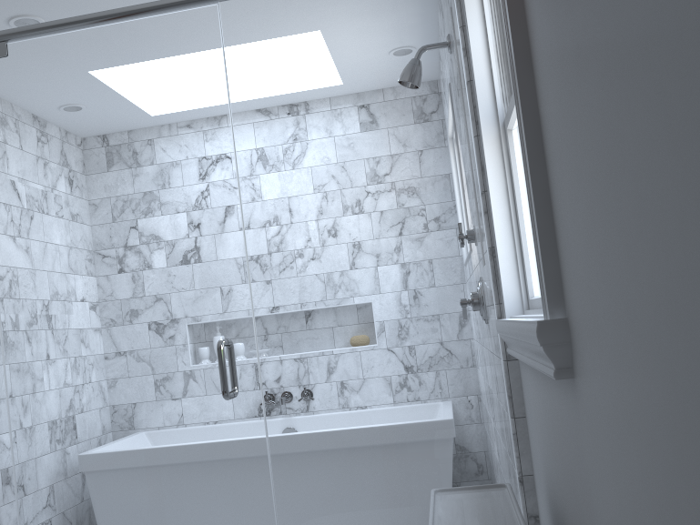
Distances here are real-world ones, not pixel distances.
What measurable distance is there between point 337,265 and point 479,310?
1.80 metres

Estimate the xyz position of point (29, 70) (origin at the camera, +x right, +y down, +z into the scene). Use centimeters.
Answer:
(-270, -162, 672)

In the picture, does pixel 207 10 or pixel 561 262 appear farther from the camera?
pixel 207 10

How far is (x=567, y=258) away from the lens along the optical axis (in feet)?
3.97

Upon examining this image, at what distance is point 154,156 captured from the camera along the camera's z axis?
732cm

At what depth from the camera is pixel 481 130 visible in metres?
2.27

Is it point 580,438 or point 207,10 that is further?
point 207,10

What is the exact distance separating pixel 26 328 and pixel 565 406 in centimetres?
529

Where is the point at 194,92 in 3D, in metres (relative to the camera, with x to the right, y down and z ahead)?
(-1.44, -1.57, 7.42)

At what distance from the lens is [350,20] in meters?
6.96

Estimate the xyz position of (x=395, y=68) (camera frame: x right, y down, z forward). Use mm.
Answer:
(413, -1772, 7473)

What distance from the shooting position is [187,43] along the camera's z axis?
674 cm

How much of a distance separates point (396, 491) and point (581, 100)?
4739mm

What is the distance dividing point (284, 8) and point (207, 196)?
1714mm

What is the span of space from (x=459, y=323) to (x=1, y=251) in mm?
3688

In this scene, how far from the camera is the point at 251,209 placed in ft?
23.0

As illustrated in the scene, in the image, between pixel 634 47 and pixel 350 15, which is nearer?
pixel 634 47

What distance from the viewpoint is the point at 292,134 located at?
7.40 m

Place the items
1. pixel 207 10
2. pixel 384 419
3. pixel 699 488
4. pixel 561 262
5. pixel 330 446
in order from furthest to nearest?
1. pixel 207 10
2. pixel 384 419
3. pixel 330 446
4. pixel 561 262
5. pixel 699 488

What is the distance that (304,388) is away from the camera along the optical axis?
245 inches

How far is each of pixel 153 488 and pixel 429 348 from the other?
2.46 metres

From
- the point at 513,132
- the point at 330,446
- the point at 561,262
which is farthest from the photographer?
the point at 330,446

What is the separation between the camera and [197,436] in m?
6.09
